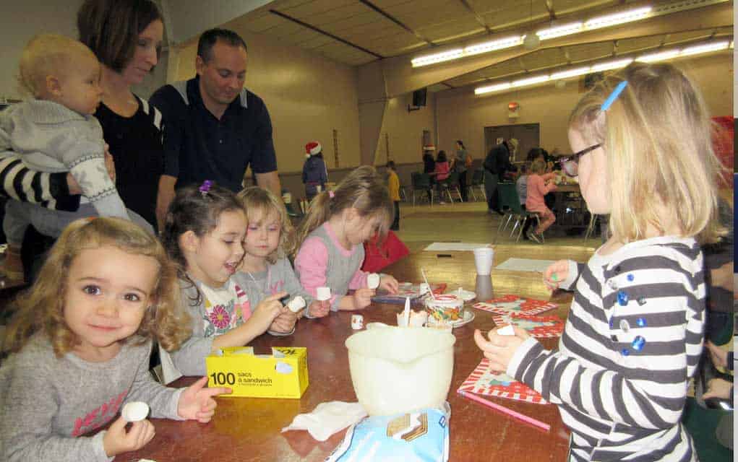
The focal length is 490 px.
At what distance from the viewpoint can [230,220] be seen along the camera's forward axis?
1.49 metres

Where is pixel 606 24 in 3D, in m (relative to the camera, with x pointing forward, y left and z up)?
(8.90, -4.36, 3.80)

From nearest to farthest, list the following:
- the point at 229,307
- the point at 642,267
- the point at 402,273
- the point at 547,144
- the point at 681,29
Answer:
the point at 642,267
the point at 229,307
the point at 402,273
the point at 681,29
the point at 547,144

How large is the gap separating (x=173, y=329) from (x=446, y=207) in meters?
10.9

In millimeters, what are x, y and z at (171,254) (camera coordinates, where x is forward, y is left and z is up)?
(1477, 600, -71)

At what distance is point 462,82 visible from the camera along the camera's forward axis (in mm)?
15148

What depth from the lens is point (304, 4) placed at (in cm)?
729

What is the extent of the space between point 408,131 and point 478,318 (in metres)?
13.3

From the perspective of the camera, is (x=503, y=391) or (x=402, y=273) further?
(x=402, y=273)

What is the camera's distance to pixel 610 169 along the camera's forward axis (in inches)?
32.1

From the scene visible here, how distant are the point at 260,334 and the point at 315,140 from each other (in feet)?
30.2

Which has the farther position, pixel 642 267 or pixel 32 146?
pixel 32 146

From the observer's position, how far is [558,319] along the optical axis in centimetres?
133

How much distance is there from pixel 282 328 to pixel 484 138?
1558 cm

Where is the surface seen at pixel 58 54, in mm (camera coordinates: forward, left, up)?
(1322, 844, 481)

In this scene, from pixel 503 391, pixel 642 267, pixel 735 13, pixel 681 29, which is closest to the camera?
pixel 642 267

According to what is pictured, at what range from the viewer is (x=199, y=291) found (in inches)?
53.4

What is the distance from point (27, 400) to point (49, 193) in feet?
2.06

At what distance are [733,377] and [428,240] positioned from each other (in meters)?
5.43

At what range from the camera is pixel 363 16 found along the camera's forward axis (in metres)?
8.20

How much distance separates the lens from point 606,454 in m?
0.82

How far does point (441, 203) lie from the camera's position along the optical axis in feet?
41.9

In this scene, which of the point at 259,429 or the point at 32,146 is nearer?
the point at 259,429
